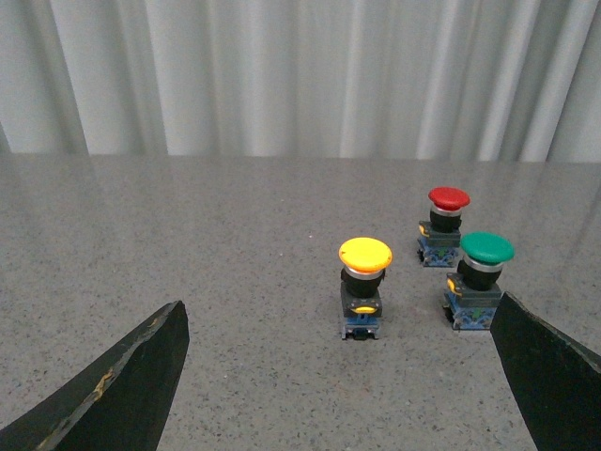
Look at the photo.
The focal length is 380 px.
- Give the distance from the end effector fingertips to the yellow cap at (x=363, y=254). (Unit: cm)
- 17.8 centimetres
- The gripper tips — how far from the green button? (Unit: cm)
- 22.1 centimetres
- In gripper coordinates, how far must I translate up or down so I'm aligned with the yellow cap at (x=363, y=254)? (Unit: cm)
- down by 8.3 centimetres
